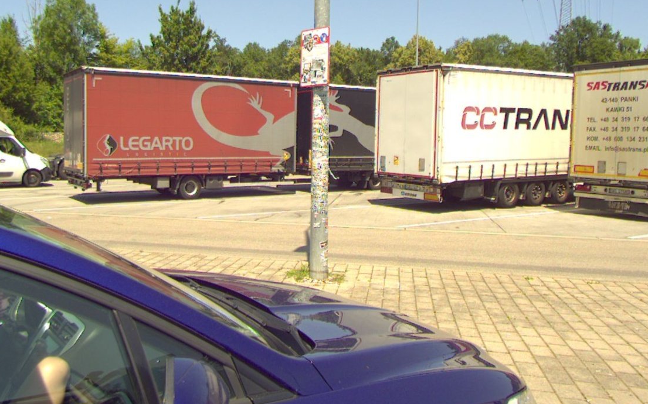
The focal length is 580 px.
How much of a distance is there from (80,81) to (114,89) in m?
1.04

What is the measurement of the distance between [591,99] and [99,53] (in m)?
33.4

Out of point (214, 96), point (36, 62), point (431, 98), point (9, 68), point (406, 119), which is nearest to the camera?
point (431, 98)

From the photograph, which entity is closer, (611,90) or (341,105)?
(611,90)

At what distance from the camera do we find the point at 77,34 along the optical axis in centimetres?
3821

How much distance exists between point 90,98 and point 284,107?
710 cm

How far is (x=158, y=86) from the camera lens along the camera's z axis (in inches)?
696

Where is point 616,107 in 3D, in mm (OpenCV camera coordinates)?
(7580, -2432, 16329)

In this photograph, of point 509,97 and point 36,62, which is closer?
point 509,97

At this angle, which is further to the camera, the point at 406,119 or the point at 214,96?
the point at 214,96

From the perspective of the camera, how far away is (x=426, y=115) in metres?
16.5

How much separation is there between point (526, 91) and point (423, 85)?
399 centimetres

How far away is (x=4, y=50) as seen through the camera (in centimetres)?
3431

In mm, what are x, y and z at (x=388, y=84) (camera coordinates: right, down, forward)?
(1874, -3417, 17588)

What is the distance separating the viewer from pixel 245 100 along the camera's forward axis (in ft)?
64.8

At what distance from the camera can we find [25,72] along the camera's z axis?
35283mm

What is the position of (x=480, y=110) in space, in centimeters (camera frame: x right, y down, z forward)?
(443, -256, 1735)

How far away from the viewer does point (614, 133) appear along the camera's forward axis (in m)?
16.4

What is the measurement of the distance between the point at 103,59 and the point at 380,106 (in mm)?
28532

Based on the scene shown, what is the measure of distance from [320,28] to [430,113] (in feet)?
33.0

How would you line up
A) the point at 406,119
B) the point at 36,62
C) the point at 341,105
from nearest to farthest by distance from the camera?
1. the point at 406,119
2. the point at 341,105
3. the point at 36,62

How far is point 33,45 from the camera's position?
41516mm

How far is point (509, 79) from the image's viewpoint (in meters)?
18.0
